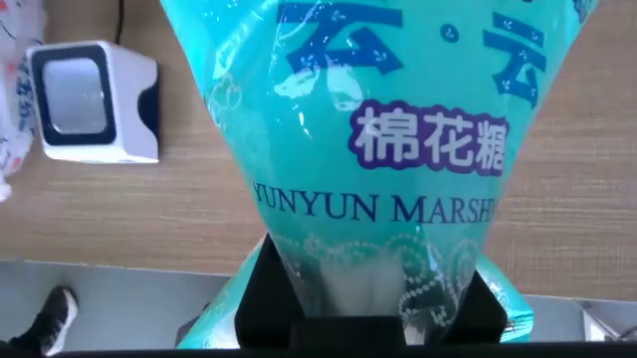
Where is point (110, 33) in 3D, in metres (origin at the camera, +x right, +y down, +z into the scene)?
(-0.235, -0.165, 0.369)

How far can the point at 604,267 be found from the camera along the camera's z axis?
0.888 feet

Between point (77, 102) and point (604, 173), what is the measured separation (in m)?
0.476

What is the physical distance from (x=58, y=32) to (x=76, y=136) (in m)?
0.168

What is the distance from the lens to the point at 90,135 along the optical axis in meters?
0.304

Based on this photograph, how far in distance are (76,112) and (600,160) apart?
0.472 meters

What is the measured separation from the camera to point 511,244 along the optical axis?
0.937 feet

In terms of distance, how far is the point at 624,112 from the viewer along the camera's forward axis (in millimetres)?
267

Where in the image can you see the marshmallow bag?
(398, 149)

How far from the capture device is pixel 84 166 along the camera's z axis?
0.380m

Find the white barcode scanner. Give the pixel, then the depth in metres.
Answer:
(95, 99), 0.299 metres

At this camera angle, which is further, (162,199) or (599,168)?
(162,199)

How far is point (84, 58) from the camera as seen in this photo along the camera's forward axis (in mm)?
293

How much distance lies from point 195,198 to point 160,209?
0.149 feet

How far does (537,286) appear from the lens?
28.2cm

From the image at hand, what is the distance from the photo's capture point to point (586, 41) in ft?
0.896

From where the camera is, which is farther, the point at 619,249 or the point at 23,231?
the point at 23,231

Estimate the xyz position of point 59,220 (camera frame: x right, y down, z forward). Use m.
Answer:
(-0.311, 0.052, 0.389)
